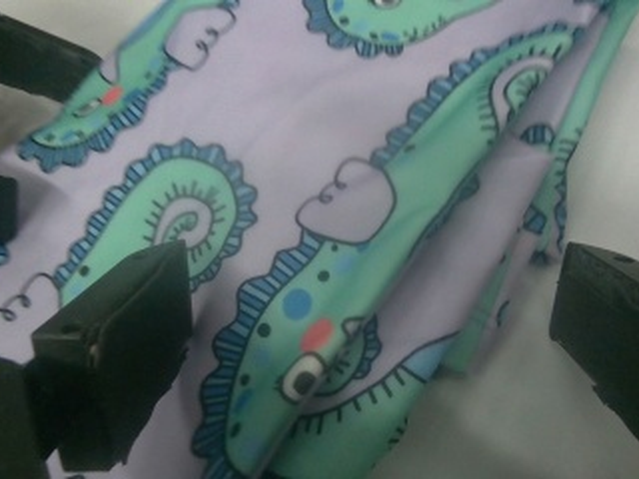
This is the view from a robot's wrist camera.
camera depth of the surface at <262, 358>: 9 cm.
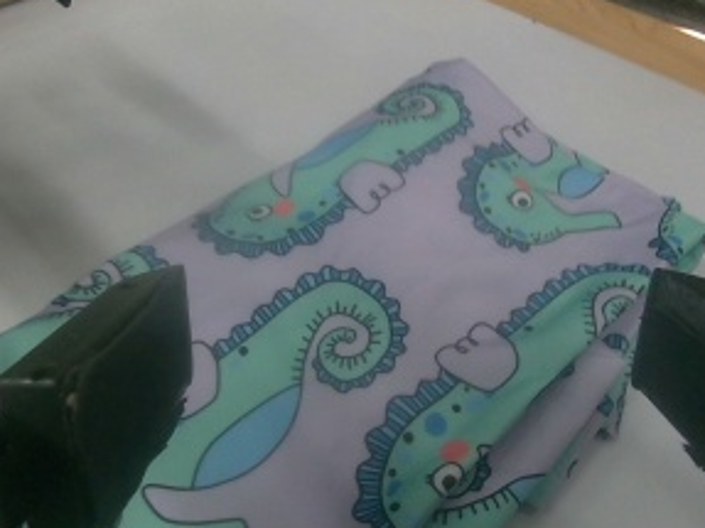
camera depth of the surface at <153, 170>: 25 cm.
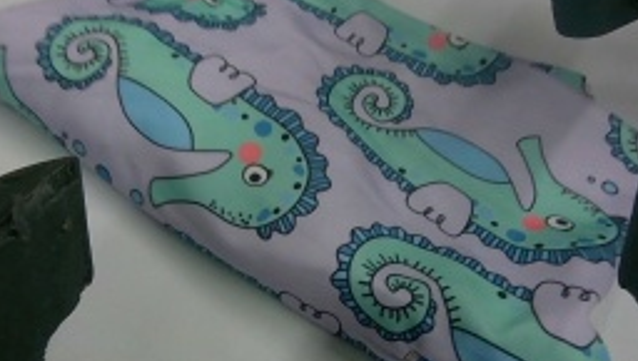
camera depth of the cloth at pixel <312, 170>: 18 cm.
